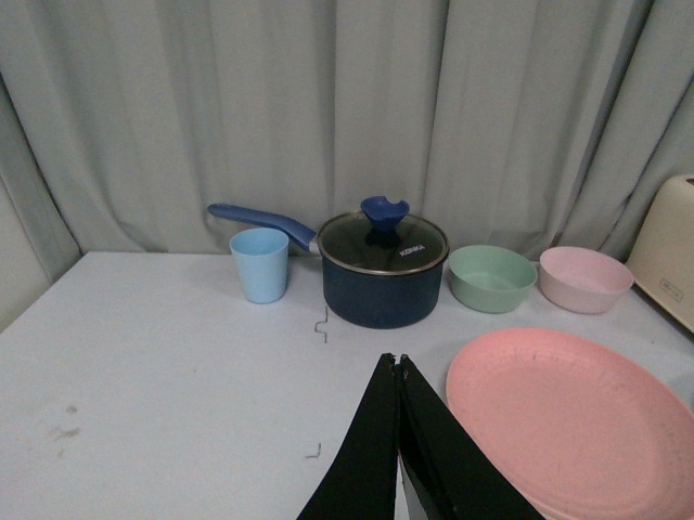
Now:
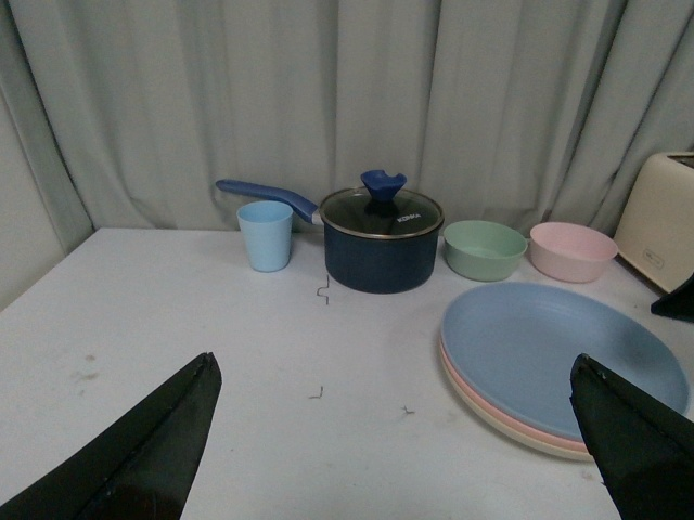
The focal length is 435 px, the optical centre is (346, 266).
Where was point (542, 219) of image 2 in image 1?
[552, 242]
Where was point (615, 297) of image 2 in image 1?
[630, 330]
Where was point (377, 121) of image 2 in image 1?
[378, 144]
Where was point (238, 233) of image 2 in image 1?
[231, 259]
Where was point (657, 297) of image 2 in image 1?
[676, 331]
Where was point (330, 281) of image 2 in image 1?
[328, 313]
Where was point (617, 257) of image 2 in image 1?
[633, 286]
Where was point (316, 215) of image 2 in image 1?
[313, 243]
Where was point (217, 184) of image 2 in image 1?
[209, 209]
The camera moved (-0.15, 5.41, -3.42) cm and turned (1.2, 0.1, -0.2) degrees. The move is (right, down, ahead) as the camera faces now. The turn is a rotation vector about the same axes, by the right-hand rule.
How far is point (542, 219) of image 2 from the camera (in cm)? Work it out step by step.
Same point in image 1: (552, 242)
Lens distortion: small
With the camera's turn undone = (552, 242) rotated by (-1.2, -0.1, 0.2) degrees = (551, 252)
Parallax in y = 252 − 219 = 33 px
Pixels from centre = 252 − 266 = -14 px
Depth = (focal length × move down − pixels from centre × move ahead) / parallax = (435 × 5.41 − (-14) × (-3.42)) / 33 = (2353.35 − 47.88) / 33 = 2305.47 / 33 = 69.9 cm
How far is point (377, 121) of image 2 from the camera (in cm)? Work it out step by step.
Same point in image 1: (378, 144)
Lens distortion: small
With the camera's turn undone = (378, 144) rotated by (-1.2, -0.1, 0.2) degrees = (377, 154)
Parallax in y = 154 − 121 = 33 px
Pixels from centre = 154 − 266 = -112 px
Depth = (focal length × move down − pixels from centre × move ahead) / parallax = (435 × 5.41 − (-112) × (-3.42)) / 33 = (2353.35 − 383.04) / 33 = 1970.31 / 33 = 59.7 cm
